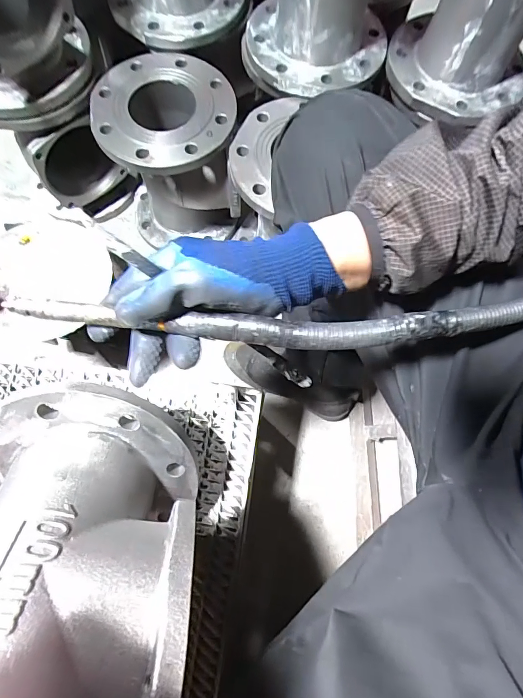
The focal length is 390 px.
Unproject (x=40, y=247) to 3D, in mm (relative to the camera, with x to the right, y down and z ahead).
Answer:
(-284, -131, 496)

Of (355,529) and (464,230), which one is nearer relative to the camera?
(464,230)

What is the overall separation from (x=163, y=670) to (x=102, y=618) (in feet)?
0.154

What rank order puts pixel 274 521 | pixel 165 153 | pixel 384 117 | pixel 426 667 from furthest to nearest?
1. pixel 274 521
2. pixel 165 153
3. pixel 384 117
4. pixel 426 667

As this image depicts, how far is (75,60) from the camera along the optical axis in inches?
21.40

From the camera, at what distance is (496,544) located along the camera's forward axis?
28.2cm

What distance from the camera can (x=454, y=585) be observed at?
30.5 centimetres

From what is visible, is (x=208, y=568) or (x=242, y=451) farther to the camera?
(x=208, y=568)

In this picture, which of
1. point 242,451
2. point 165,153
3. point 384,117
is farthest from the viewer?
point 165,153

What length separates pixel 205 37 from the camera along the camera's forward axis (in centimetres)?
57.4

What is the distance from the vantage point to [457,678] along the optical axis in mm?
248

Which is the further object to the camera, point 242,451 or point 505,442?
point 242,451

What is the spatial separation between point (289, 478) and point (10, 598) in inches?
19.03

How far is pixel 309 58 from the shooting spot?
568 mm

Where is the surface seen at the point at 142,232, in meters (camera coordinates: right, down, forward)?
(-0.238, -0.233, 0.771)

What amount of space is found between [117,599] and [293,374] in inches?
9.09

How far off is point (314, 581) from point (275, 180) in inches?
28.22

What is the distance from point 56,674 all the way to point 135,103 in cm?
68.9

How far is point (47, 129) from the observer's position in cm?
55.6

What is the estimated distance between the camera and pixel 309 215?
363 mm

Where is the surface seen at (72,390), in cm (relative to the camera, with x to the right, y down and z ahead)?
(-16.0, 3.5, 32.7)

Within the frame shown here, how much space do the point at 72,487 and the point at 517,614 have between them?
33.0 centimetres

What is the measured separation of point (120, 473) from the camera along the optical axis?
333 millimetres
